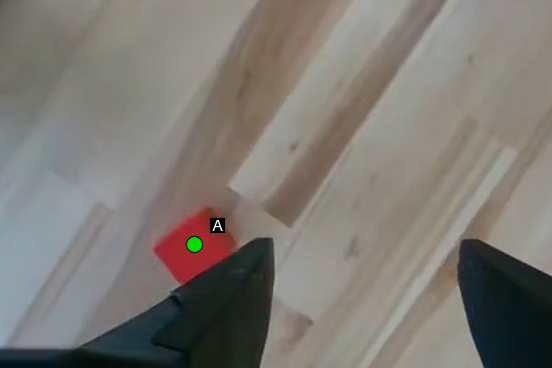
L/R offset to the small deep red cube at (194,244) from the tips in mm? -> 81 mm left.
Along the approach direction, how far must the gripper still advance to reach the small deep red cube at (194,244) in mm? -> Approximately 113 mm.
